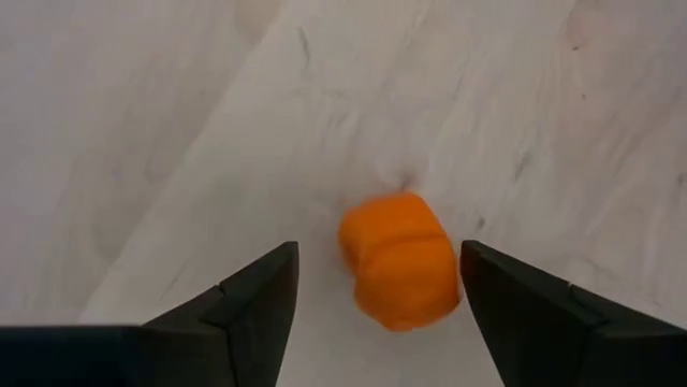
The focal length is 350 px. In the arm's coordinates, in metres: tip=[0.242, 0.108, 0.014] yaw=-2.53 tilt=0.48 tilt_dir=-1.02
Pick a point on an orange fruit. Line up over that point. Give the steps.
Orange fruit: pixel (399, 254)
Going straight down, the gripper lands at: (378, 255)
Offset right in the picture ≈ 0.003 m
Offset up in the picture ≈ 0.001 m
Picture right, in the arm's axes = (cos(yaw), sin(yaw)) = (cos(-2.53), sin(-2.53)) = (-0.819, -0.574)
Picture up, in the arm's axes = (-sin(yaw), cos(yaw)) = (0.574, -0.819)
Move = offset right × picture right + offset up × picture up = 0.003 × (-0.819, -0.574) + 0.001 × (0.574, -0.819) = (-0.002, -0.003) m
Target = tip + move = (0.242, 0.108) + (-0.002, -0.003) = (0.240, 0.105) m
Distance to move = √((-0.002)² + (-0.003)²) = 0.004 m
Lined up to begin with (within 0.02 m)? 0.004 < 0.02, so yes
